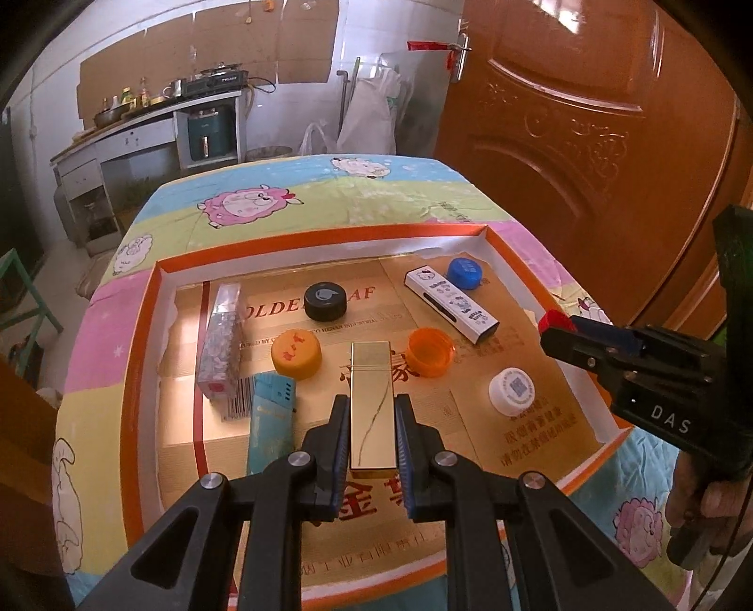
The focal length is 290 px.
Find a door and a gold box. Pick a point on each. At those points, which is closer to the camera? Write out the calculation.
Door: pixel (588, 141), depth ≈ 36.4 cm
Gold box: pixel (372, 404), depth ≈ 11.2 cm
Comparison: 11.2 < 36.4
Closer to the camera: gold box
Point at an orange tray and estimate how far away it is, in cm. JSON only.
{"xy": [141, 376], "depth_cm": 13.0}
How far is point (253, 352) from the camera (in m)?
0.170
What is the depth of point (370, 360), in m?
0.127
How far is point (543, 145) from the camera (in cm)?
47.6
